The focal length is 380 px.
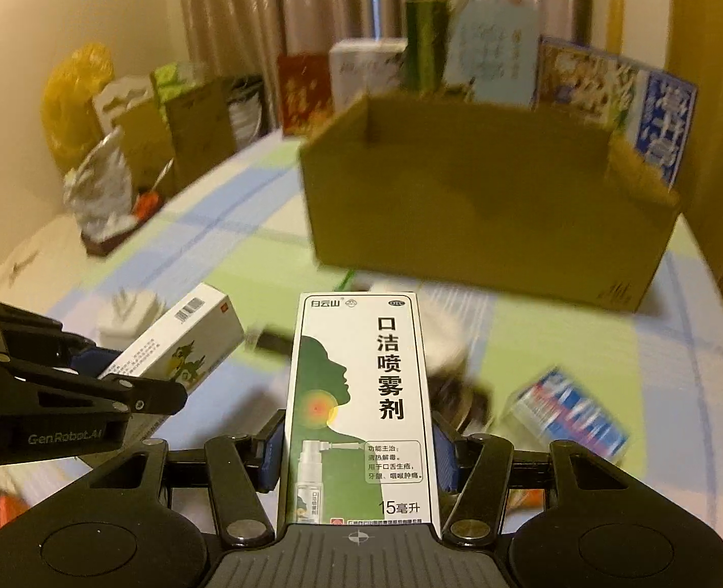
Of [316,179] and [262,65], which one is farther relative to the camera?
[262,65]

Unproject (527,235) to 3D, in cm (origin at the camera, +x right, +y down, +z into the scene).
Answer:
(14.0, -5.2, 30.0)

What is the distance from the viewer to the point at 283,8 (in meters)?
1.300

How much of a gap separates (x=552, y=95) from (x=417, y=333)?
0.586m

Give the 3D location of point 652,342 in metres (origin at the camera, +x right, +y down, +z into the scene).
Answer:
(0.282, 0.040, 0.289)

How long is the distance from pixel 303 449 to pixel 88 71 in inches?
67.52

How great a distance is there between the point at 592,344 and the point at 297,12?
5.504ft

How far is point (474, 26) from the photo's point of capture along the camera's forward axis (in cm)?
45.9

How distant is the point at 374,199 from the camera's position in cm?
32.1

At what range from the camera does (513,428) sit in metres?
0.236

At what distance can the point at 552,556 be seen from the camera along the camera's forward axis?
4.3cm

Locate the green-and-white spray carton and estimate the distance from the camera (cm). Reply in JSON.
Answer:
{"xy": [359, 383], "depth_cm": 13.1}

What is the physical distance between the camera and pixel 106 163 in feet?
3.187

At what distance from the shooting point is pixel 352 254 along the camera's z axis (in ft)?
1.214

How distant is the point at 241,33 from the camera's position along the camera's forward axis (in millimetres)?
1470

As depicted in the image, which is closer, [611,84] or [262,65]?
[611,84]

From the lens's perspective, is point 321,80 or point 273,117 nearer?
point 321,80

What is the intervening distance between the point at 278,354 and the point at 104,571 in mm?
270
